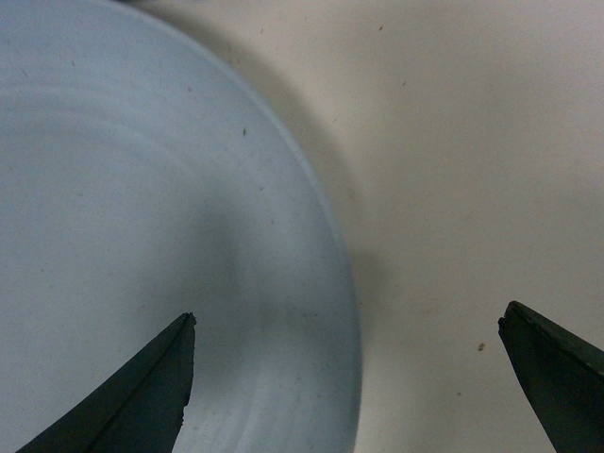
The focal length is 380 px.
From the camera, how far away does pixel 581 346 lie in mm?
78

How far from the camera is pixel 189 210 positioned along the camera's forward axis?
127 mm

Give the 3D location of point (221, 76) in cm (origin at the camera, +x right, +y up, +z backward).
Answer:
(-2.4, 4.6, -11.1)

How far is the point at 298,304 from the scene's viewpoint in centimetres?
11.8

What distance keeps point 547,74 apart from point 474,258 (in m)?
0.075

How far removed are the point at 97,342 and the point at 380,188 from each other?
0.357 feet

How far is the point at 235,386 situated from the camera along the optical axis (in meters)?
0.121

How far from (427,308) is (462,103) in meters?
0.076

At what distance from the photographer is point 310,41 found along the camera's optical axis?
0.453 ft

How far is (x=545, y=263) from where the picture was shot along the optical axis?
131 mm

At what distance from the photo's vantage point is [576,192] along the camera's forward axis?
0.439 feet

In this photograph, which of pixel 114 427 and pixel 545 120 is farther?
pixel 545 120

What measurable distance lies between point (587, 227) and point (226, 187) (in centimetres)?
12.7

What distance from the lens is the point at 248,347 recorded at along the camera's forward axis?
0.400 ft

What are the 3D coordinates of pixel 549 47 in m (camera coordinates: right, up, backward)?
(0.093, 0.069, -0.140)

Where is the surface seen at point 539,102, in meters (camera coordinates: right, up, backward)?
(0.087, 0.048, -0.137)

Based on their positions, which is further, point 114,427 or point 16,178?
point 16,178

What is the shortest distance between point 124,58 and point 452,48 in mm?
115

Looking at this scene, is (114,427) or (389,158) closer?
(114,427)

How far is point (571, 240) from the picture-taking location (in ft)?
0.432

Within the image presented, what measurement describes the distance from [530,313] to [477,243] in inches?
1.74
